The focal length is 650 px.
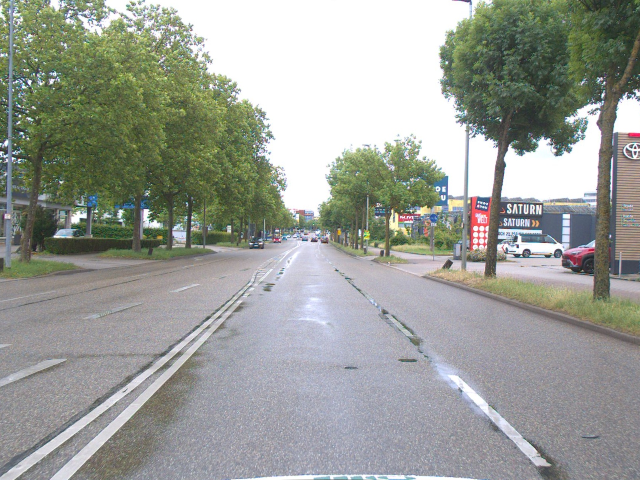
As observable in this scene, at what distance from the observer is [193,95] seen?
40.0 meters

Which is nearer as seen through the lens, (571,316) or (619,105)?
(571,316)

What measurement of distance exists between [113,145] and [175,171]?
1719 centimetres

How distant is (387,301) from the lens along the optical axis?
15648 millimetres

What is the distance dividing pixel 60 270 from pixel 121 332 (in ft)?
59.7

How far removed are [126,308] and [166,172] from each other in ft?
110

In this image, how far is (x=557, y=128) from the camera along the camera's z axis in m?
19.7

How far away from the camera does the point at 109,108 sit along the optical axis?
2545cm

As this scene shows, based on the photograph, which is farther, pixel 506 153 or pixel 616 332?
pixel 506 153

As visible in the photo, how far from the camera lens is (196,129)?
139 feet

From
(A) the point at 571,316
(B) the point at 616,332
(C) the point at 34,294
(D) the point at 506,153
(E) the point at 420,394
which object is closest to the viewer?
(E) the point at 420,394

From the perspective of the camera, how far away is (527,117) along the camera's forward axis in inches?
763

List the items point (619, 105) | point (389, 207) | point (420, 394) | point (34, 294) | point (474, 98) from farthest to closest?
point (389, 207), point (474, 98), point (34, 294), point (619, 105), point (420, 394)

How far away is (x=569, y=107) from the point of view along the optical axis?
18878 mm

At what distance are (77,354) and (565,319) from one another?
8.78m

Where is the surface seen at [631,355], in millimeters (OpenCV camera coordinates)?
(4149, 1464, 8555)

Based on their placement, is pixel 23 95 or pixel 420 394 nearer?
pixel 420 394

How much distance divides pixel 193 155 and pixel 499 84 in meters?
26.7

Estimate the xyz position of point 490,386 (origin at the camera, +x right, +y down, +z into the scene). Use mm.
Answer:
(1814, 1483, 6849)

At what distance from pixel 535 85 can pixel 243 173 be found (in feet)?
115

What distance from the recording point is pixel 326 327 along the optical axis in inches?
439

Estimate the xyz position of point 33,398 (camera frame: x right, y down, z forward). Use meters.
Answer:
(-2.74, 1.44, 6.22)

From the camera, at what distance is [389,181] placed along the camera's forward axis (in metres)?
43.4
